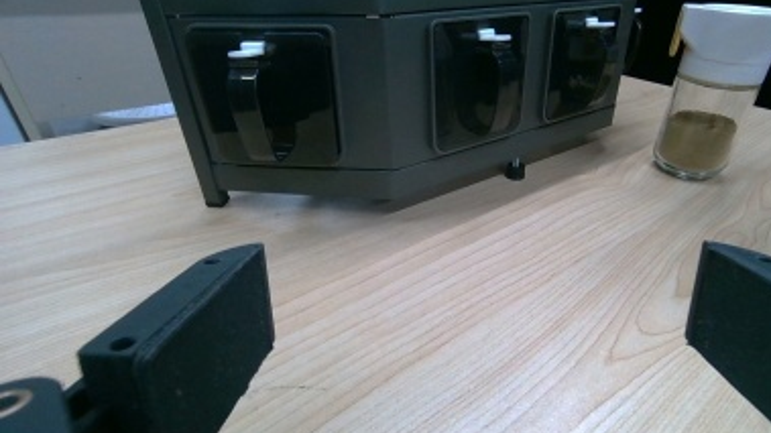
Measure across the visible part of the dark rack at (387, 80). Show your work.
True size ~ 35.3 cm
Edges: (171, 97), (615, 97)
Apparent size = 615 - 171 = 444 px
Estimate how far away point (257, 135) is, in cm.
25.1
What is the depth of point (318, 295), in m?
0.242
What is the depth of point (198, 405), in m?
0.069
